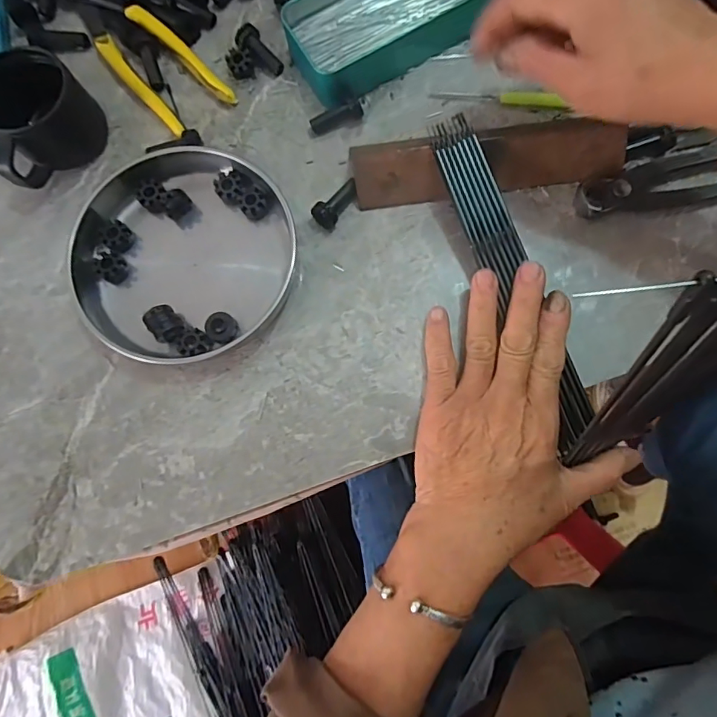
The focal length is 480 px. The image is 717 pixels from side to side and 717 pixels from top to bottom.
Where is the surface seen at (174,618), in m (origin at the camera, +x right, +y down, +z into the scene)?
(-0.383, 0.542, 1.065)

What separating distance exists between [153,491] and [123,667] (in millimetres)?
1004

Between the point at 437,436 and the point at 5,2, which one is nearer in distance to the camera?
the point at 437,436

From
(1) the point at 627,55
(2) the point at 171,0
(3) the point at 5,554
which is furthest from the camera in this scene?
(2) the point at 171,0

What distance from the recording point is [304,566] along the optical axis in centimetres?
92.4

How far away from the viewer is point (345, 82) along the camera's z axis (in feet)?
1.073

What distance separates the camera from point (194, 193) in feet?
1.105

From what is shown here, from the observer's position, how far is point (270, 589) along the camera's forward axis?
3.054ft

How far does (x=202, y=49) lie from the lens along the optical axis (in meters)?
0.359

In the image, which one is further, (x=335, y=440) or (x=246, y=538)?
(x=246, y=538)

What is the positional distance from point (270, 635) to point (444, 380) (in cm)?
84.8

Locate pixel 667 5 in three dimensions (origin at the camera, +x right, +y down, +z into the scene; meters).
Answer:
(0.143, -0.163, 0.206)

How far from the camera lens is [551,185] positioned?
322 millimetres

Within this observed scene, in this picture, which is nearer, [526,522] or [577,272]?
[526,522]

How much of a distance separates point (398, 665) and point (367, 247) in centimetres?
24.3

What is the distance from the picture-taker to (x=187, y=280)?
325mm

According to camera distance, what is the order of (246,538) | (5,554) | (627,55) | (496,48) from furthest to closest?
1. (246,538)
2. (5,554)
3. (496,48)
4. (627,55)

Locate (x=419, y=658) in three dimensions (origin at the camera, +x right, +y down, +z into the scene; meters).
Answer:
(0.032, 0.154, 0.256)

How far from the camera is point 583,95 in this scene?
0.241 meters

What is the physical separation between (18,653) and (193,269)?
1159 mm

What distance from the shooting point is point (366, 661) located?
0.853ft

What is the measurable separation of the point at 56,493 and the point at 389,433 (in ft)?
0.689

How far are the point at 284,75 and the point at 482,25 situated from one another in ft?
0.514
